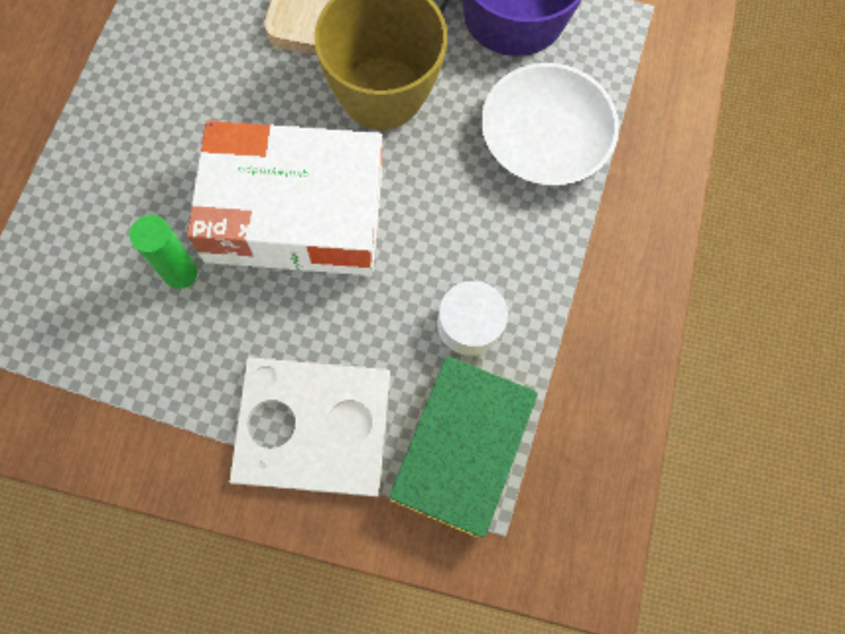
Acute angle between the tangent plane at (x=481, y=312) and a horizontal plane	0°
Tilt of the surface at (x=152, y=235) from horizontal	1°
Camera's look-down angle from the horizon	73°
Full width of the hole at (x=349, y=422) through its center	1.3 inches
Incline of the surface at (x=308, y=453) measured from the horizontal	0°
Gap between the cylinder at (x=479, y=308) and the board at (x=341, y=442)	1.8 inches
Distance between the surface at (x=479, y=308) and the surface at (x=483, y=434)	3.5 inches
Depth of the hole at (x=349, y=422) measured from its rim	0.2 inches
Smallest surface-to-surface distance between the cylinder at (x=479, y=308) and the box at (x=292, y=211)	2.3 inches
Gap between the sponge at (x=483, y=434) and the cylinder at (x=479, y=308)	0.4 inches
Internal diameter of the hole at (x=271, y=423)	1.4 inches
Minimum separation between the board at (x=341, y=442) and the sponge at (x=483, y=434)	0.3 inches
